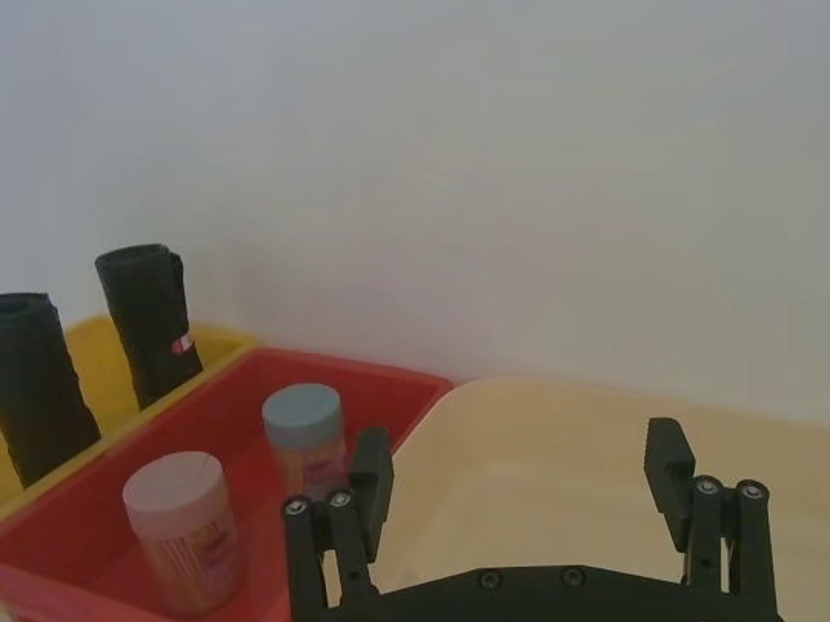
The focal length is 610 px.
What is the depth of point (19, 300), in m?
0.347
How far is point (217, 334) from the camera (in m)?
0.517
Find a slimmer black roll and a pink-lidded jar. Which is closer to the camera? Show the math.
Slimmer black roll: pixel (142, 275), depth ≈ 40.9 cm
Pink-lidded jar: pixel (175, 498), depth ≈ 31.5 cm
Comparison: 31.5 < 40.9
Closer to the camera: pink-lidded jar
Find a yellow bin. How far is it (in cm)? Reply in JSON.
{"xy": [100, 366], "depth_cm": 51.0}
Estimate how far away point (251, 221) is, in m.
0.478
